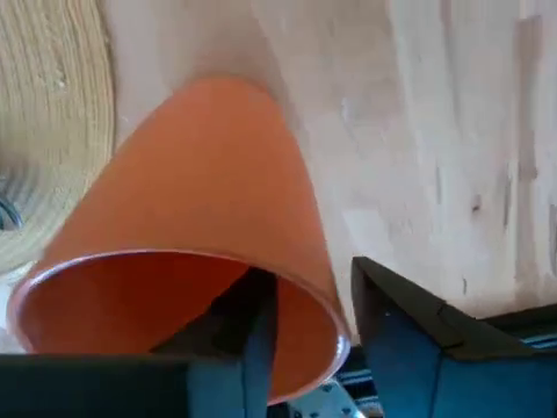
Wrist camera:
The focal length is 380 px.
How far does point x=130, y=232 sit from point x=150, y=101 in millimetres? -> 97
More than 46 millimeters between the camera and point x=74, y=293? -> yes
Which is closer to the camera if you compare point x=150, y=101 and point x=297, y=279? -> point x=297, y=279
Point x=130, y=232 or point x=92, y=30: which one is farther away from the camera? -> point x=92, y=30
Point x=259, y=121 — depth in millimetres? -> 124
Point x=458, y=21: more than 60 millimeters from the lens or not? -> yes
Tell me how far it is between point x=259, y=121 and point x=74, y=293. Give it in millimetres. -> 74
